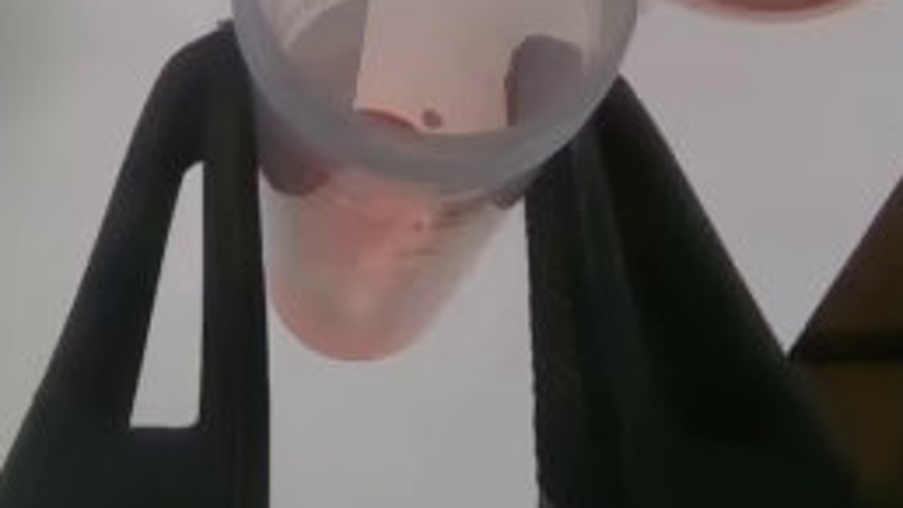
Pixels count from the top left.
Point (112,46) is 0.0cm above the tabletop.
